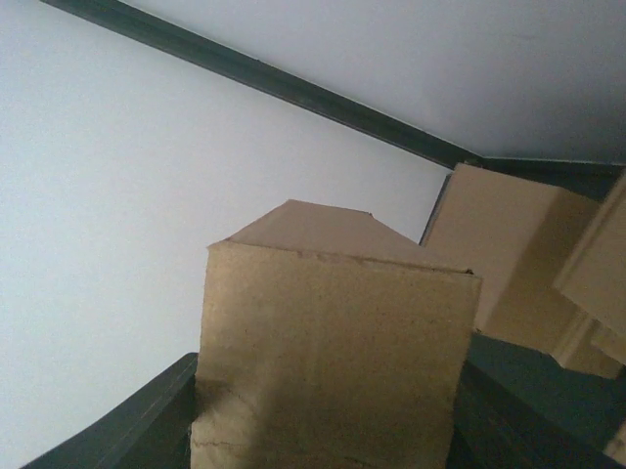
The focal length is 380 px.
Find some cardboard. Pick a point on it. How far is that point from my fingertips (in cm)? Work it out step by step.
Where the fingertips would meet: at (320, 368), depth ~ 9.6 cm
Cardboard: at (337, 322), depth ~ 7.3 cm
Ahead = object depth - fingertip depth = 7.3 - 9.6 = -2.3 cm
Right of the fingertips ~ 0.3 cm
Down from the fingertips ~ -1.7 cm
Straight-line distance = sqrt(ahead**2 + right**2 + down**2) = sqrt((-2.3)**2 + 0.3**2 + (-1.7)**2) = 2.9 cm
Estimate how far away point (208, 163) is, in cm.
50.9
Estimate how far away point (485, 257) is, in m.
0.258
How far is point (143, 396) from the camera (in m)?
0.067
